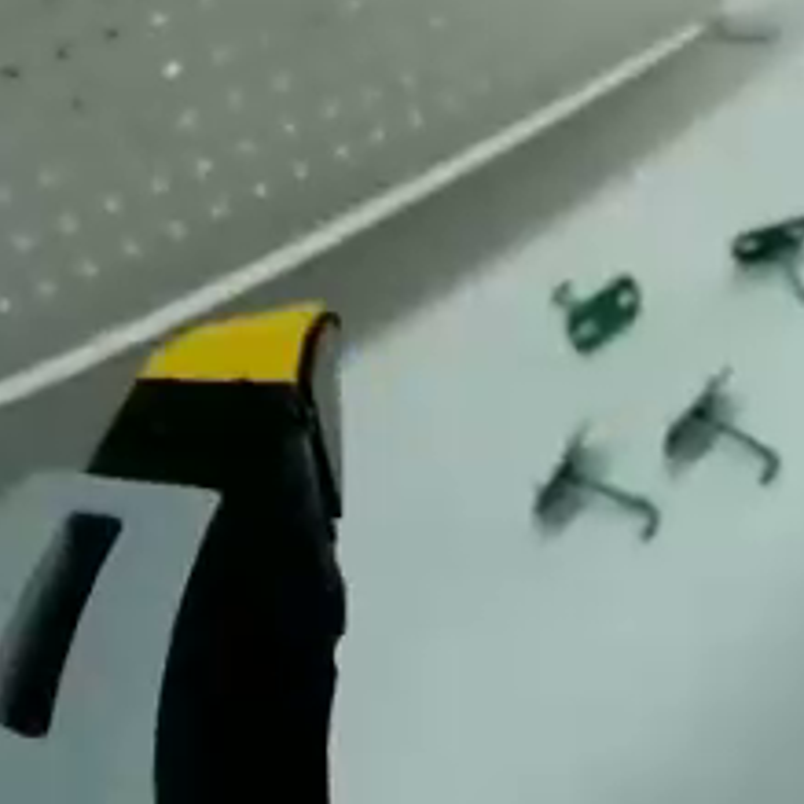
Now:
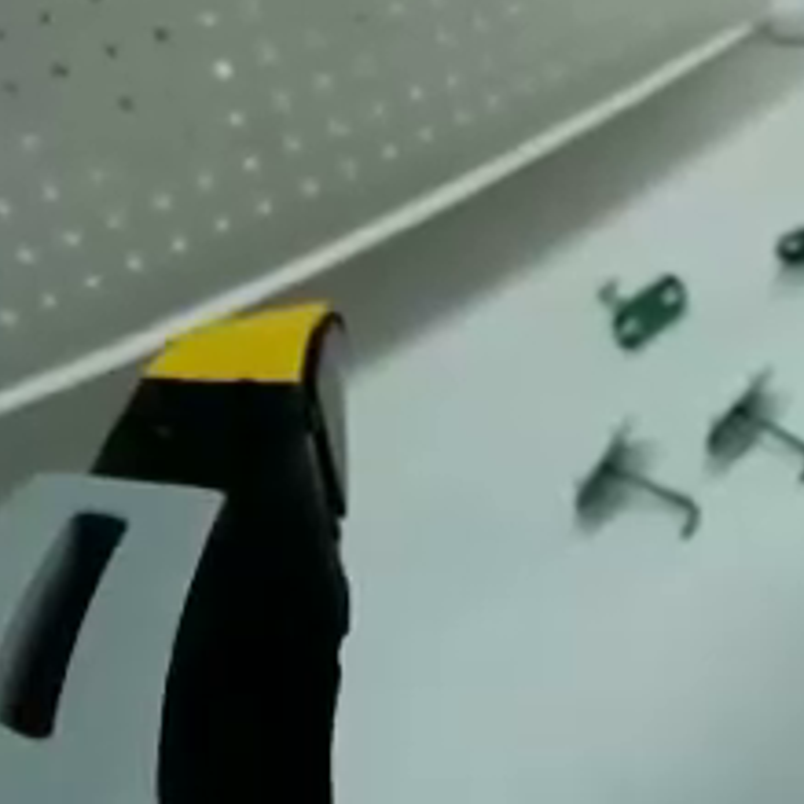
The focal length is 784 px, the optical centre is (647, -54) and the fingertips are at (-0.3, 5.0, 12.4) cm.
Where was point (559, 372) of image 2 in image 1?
[516, 375]
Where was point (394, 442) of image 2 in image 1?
[352, 447]
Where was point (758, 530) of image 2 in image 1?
[718, 533]
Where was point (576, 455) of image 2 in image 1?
[534, 458]
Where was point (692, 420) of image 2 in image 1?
[649, 423]
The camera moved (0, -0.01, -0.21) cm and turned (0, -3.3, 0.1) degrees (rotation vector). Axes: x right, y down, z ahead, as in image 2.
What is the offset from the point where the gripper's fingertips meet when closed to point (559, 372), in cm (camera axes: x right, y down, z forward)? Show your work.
In image 1: (516, 375)
Lens distortion: too large to triangulate
Depth by eye ~ 30.0 cm
Right of the camera ~ -3.8 cm
Down from the camera ~ 18.3 cm
From the fingertips = (right, down, depth) - fingertips = (-3.8, 18.3, 30.0) - (-0.3, 5.0, 12.4) = (-3.5, 13.3, 17.6) cm
Between the fingers? no
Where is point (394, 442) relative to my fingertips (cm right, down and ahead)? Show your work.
In image 1: (352, 447)
Lens distortion: too large to triangulate
Depth by eye ~ 25.9 cm
Right of the camera ~ -10.2 cm
Down from the camera ~ 20.1 cm
From the fingertips = (right, down, depth) - fingertips = (-10.2, 20.1, 25.9) - (-0.3, 5.0, 12.4) = (-9.9, 15.1, 13.5) cm
Between the fingers? no
